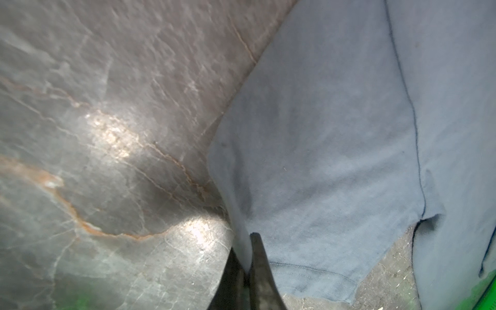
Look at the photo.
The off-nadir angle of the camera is 28 deg.
